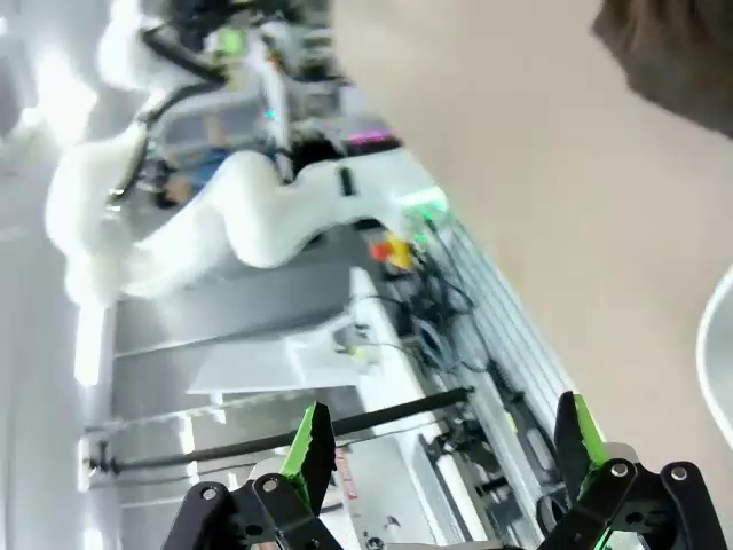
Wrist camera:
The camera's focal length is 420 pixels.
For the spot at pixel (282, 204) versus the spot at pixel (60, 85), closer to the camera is the spot at pixel (282, 204).
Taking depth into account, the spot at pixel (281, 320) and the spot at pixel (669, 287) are 317.6 cm apart.
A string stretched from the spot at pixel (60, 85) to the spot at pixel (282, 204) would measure 349.9 cm.
